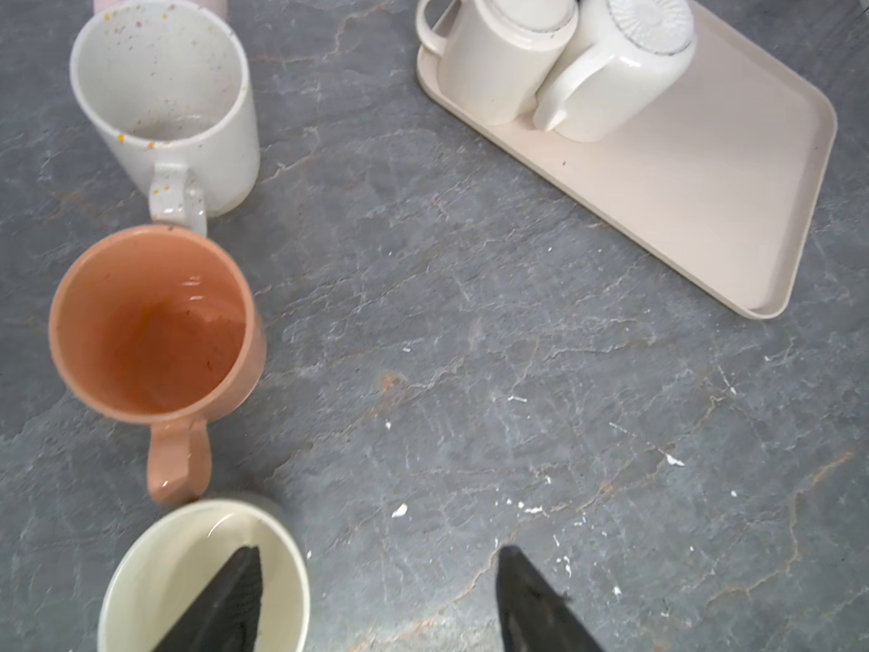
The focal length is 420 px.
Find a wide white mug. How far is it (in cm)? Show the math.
Position in the image: (631, 47)
Endpoints: (572, 39), (672, 83)
Size in pixels = sqrt((672 - 572)^2 + (83 - 39)^2) = 109 px
True size: about 7.9 cm
Distance = focal length * true size / size in pixels = 420 * 7.9 / 109 = 30.4 cm
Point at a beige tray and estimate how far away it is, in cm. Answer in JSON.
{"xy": [702, 178], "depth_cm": 39.5}
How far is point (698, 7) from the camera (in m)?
0.429
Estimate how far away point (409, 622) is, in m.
0.274
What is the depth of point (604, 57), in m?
0.300
